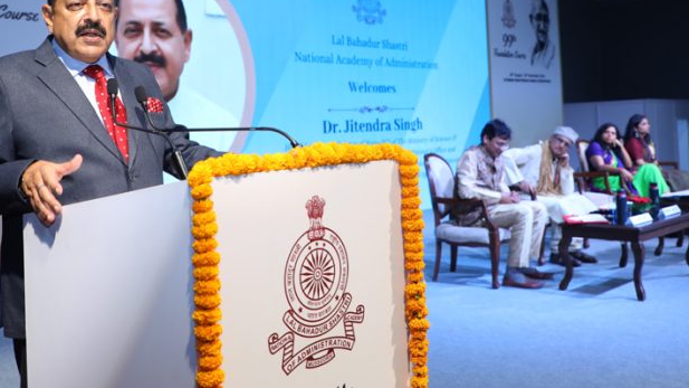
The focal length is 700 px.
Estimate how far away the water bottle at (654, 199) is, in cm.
519.1
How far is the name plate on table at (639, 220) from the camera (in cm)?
443.8
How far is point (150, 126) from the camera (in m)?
1.338
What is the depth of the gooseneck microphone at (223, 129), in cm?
138.8
